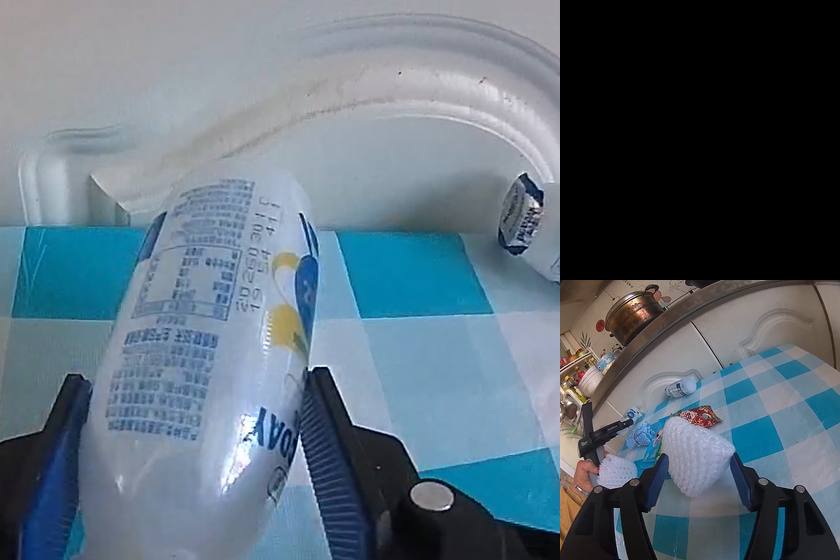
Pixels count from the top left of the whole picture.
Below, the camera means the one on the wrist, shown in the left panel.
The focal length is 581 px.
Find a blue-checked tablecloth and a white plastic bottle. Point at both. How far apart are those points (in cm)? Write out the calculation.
Blue-checked tablecloth: pixel (538, 398), depth ≈ 16.9 cm
White plastic bottle: pixel (197, 341), depth ≈ 10.4 cm
Difference across the image ≈ 12.3 cm
Depth difference = 16.9 − 10.4 = 6.5 cm
Distance = √(difference across the image² + depth difference²) = √(12.3² + 6.5²) = 13.9 cm
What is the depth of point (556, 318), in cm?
19.6
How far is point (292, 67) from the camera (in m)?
0.177
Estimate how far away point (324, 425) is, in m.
0.100
